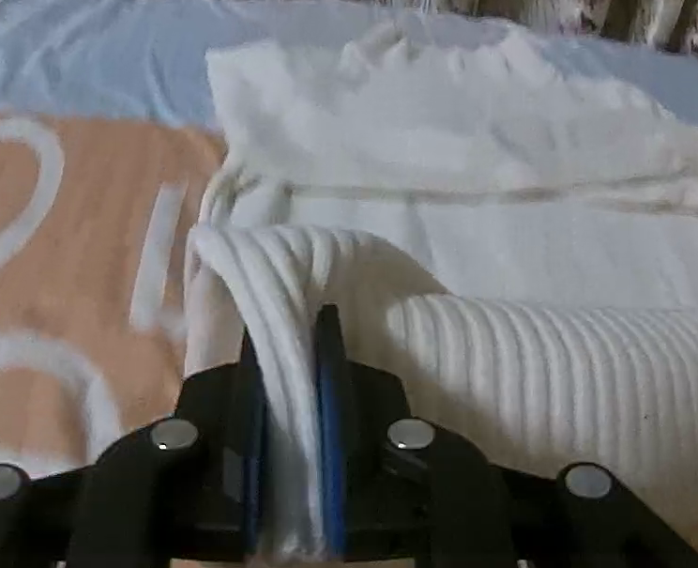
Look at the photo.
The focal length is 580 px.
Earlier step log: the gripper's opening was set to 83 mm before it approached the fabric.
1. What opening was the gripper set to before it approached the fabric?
83 mm
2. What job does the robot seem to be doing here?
Folding a white garment
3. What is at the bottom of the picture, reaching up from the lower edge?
It is a black gripper with two jaws that have blue inner faces.
4. Depth check: is the pale blue sheet @ (62, 44) in front of the white knit sweater @ (569, 232) from the camera's point of view? Return a boolean.
False
5. Compute the depth of pixel (631, 108) in camera coordinates. No need to be exact.
45 cm.
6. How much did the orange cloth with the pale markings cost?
The photo doesn't show a price, so I can't tell what it cost.
